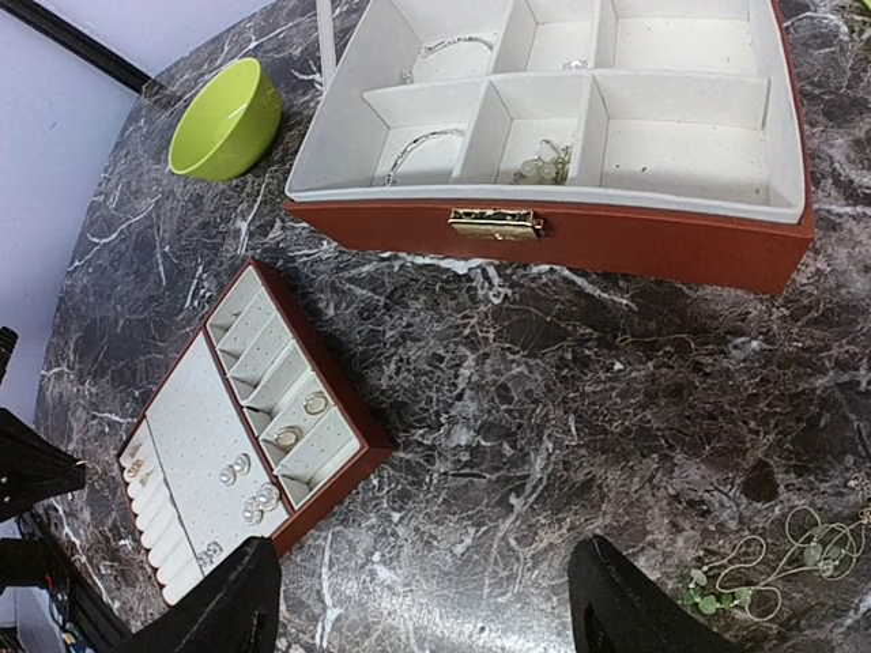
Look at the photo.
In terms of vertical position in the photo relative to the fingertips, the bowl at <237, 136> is further up.
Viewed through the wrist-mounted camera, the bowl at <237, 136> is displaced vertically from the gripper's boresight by 3.2 inches up.
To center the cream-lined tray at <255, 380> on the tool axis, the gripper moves 3.9 inches left and 2.1 inches down.
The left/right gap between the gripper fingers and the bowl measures 5.4 inches left.
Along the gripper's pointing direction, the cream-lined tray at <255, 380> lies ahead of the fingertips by 6.2 inches.
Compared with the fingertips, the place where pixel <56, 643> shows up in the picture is lower.
